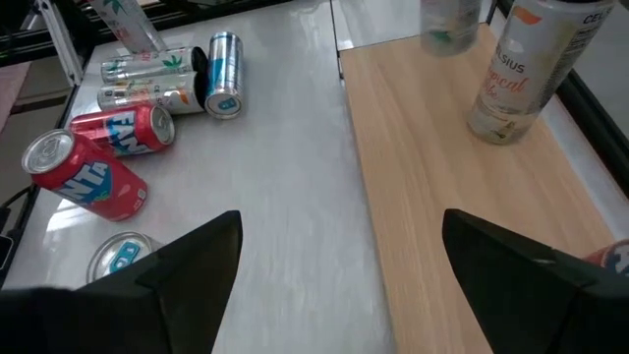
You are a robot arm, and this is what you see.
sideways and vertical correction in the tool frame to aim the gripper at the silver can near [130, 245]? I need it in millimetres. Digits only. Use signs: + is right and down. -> -152, 79
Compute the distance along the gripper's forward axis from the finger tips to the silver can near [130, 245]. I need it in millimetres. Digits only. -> 113
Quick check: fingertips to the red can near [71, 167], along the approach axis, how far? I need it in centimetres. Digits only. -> 20.4
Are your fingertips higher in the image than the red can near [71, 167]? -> no
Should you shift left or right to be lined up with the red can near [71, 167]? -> left
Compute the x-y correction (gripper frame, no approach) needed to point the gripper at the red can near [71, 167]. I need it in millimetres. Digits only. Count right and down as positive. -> -255, 47
